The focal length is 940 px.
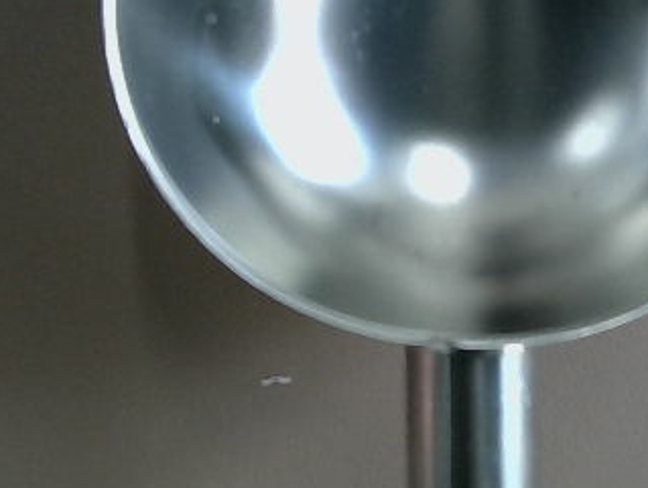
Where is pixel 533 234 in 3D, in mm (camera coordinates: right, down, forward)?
(28, -1, 122)

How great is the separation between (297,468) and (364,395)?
0.75 inches

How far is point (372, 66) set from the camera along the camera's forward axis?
5.14 inches

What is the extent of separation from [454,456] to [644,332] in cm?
7.7

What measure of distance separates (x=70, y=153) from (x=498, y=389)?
9.8 cm

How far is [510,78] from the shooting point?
0.129 metres

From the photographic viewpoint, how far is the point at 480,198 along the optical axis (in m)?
0.125

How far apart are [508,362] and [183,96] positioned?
0.053 m

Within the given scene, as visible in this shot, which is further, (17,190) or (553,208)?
(17,190)

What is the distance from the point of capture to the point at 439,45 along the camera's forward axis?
0.131m

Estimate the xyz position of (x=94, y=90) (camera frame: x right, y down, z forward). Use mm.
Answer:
(-41, -27, 171)

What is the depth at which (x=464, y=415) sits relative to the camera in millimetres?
108

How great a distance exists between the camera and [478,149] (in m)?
0.127

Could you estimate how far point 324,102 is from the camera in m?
0.129

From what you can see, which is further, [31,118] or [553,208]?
[31,118]

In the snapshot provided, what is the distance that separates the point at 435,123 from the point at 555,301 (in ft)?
0.101

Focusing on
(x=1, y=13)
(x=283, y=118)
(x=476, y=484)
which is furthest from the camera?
(x=1, y=13)

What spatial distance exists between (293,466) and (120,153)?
66 mm

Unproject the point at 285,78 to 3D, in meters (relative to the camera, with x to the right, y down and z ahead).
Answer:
(-0.005, -0.023, 0.129)

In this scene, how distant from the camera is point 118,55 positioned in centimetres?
11.7

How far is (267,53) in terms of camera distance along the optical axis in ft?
0.420

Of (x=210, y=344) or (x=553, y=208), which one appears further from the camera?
(x=210, y=344)

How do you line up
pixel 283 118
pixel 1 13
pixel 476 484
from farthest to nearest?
pixel 1 13 → pixel 283 118 → pixel 476 484
